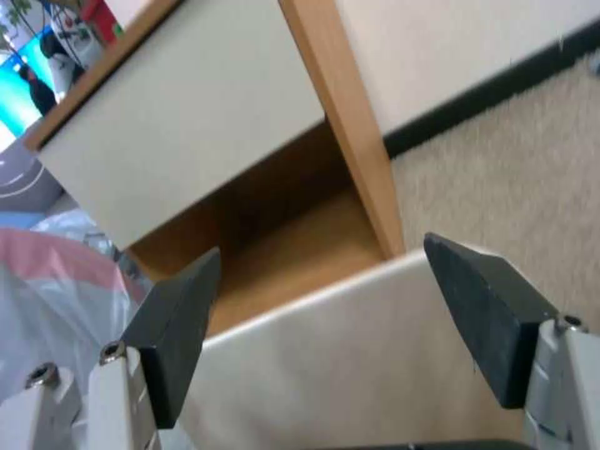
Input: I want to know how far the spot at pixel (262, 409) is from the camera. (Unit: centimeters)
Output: It's about 29.1cm away.
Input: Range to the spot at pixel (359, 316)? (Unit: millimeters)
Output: 227mm from the camera.
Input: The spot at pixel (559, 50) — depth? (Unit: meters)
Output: Looks like 0.584m.
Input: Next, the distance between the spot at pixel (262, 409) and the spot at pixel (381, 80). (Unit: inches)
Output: Close to 22.1in.
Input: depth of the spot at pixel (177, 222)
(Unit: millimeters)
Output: The spot at pixel (177, 222) sits about 616mm away.
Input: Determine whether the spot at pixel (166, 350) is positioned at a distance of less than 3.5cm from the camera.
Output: No.
